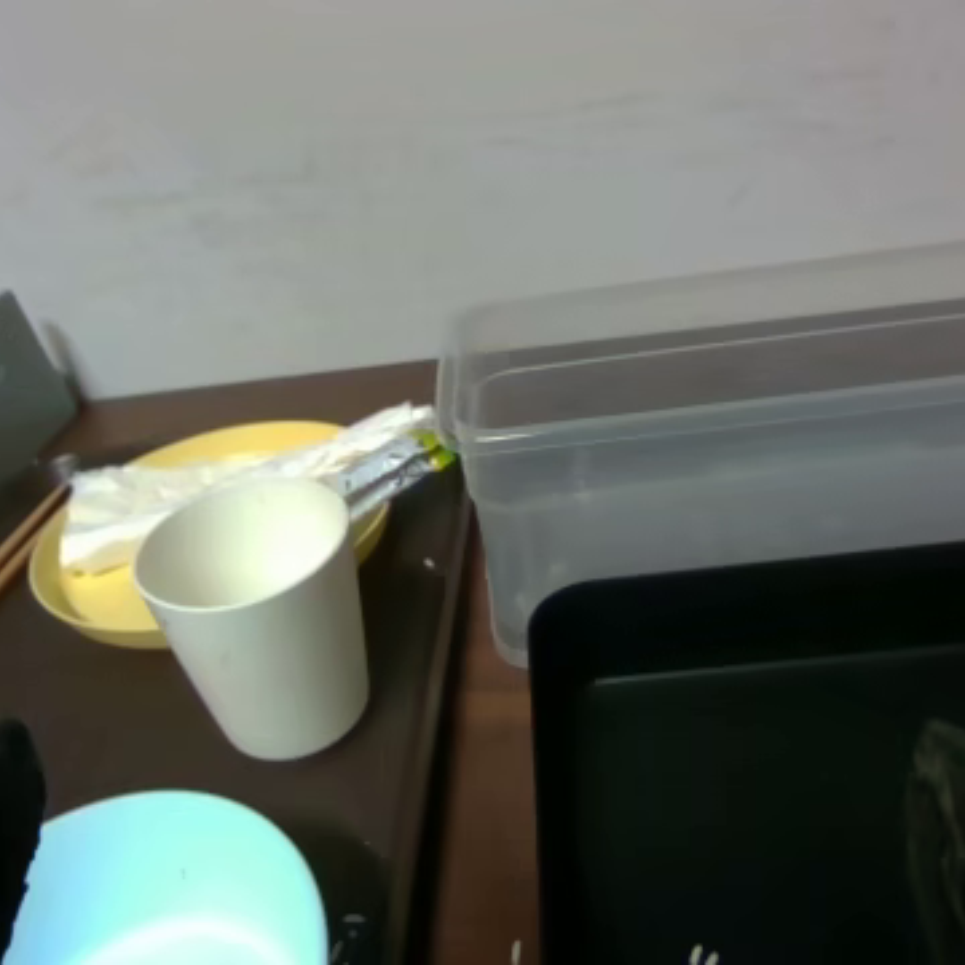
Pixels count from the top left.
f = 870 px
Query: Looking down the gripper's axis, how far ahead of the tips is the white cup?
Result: 8.4 inches from the fingertips.
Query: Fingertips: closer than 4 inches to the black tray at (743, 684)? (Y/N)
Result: N
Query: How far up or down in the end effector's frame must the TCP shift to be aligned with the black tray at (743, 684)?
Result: It's 5.1 inches down in the gripper's frame.
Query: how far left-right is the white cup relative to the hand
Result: My estimate is 3.3 inches to the left.
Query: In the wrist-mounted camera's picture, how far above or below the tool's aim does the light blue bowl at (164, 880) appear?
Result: 5.5 inches down.
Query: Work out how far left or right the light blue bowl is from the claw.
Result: It comes to 3.4 inches to the left.
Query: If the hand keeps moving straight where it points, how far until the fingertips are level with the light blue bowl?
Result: 4.3 inches from the fingertips.
